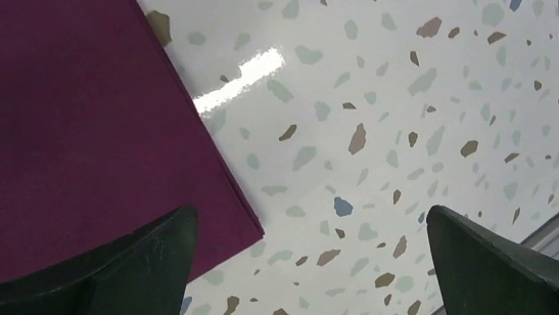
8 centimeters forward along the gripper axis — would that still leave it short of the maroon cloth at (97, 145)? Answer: No.
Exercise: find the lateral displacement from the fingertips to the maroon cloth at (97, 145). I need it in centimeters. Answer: Left 11.1 centimeters.
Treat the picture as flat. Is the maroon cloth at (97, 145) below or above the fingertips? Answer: Above.
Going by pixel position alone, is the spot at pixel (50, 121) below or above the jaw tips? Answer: Above.
